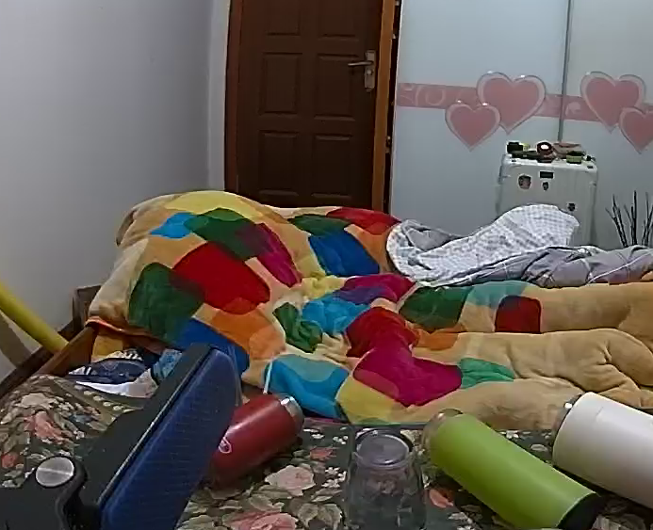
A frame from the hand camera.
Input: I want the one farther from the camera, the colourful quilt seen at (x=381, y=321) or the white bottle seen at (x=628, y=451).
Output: It would be the colourful quilt.
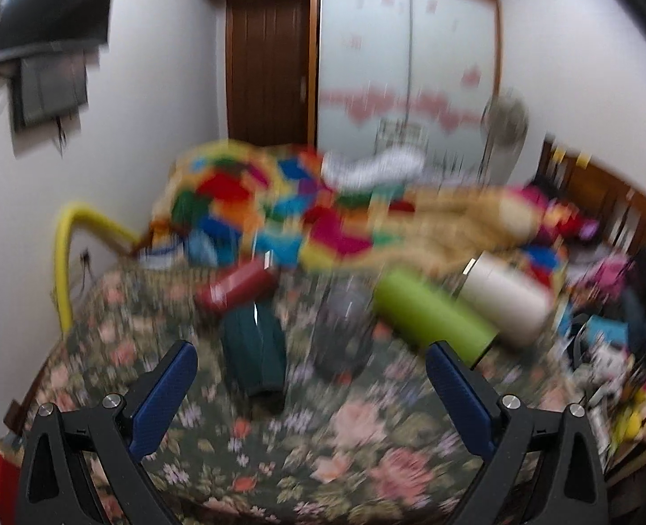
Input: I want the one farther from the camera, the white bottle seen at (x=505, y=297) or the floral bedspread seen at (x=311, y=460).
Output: It would be the white bottle.
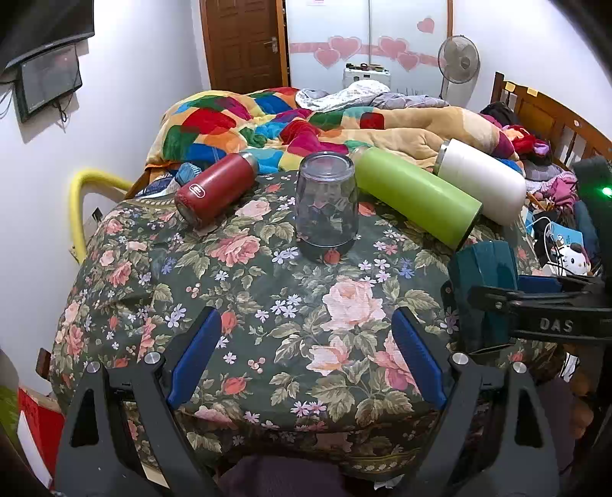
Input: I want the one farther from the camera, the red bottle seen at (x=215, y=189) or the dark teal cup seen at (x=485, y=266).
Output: It would be the red bottle.
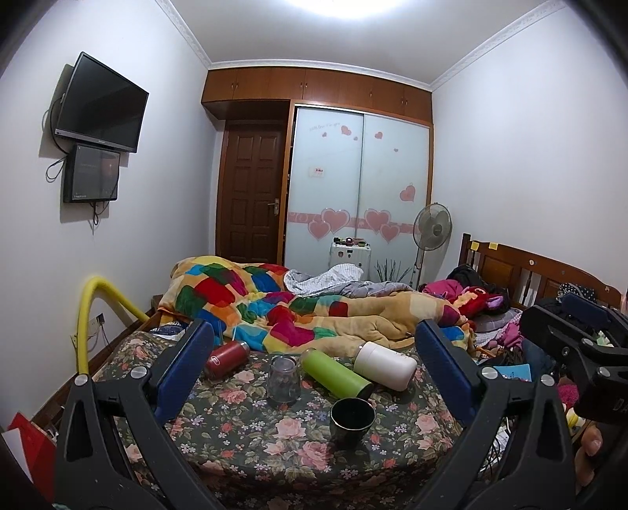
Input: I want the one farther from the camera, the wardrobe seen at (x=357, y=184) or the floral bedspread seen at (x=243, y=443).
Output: It would be the wardrobe.
